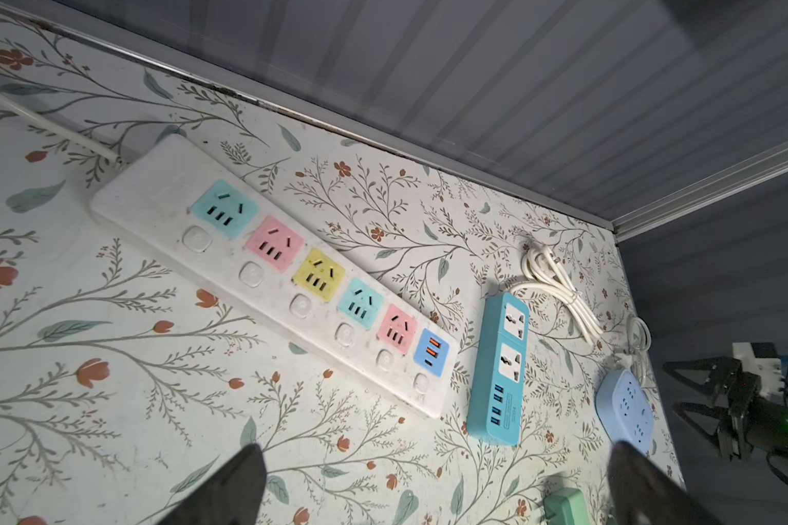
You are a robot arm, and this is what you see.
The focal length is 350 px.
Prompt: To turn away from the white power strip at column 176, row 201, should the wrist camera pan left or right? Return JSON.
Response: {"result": "right"}

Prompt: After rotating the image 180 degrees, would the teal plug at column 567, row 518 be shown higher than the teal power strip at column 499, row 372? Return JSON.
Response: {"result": "yes"}

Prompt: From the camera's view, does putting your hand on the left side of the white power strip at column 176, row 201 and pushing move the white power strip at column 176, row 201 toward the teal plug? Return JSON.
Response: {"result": "yes"}

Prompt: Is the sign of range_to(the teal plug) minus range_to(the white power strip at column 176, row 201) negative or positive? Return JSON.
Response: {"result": "positive"}

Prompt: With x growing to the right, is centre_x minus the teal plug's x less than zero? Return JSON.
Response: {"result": "yes"}

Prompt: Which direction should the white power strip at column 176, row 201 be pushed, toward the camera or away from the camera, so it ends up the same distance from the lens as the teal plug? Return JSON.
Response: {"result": "away from the camera"}

